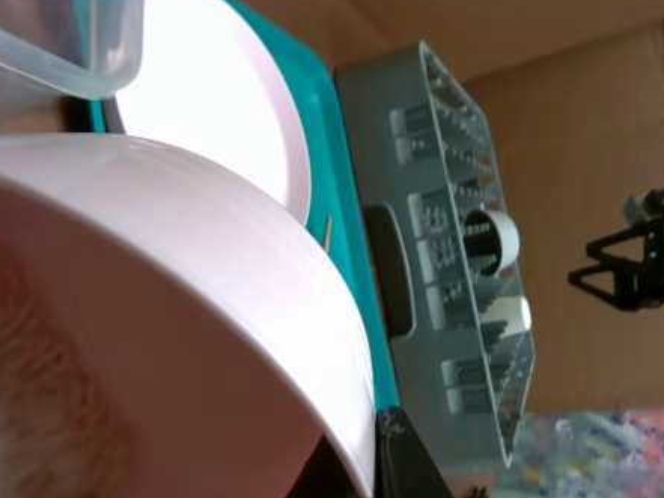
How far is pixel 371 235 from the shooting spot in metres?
0.561

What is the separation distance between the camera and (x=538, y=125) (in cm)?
104.6

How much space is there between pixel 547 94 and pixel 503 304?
0.533 meters

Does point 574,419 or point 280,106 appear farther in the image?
point 574,419

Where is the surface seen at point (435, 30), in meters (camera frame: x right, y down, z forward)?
(0.178, -0.373, 0.825)

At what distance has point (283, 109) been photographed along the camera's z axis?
39.6 cm

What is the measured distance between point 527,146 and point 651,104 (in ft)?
0.828

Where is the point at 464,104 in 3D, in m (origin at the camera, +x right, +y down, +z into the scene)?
(0.208, -0.227, 0.755)

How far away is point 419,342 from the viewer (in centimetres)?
54.2

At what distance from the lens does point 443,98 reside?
68.5 centimetres

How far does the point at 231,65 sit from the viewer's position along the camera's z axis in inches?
14.25

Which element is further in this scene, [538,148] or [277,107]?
[538,148]

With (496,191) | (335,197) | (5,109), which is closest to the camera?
(5,109)

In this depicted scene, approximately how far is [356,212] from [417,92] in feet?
0.503

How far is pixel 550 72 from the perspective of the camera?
40.66 inches

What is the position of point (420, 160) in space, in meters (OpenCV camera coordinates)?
(0.099, -0.098, 0.536)

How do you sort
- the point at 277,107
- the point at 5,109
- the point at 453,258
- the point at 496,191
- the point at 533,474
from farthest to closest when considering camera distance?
the point at 533,474, the point at 496,191, the point at 453,258, the point at 277,107, the point at 5,109

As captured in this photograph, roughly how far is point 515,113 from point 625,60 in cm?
23.9

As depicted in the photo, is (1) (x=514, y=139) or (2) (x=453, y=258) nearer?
(2) (x=453, y=258)

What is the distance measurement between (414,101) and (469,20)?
383 mm

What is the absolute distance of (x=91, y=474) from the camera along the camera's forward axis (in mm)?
126

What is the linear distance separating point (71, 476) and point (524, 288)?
105.9 centimetres

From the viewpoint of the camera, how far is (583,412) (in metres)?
1.034
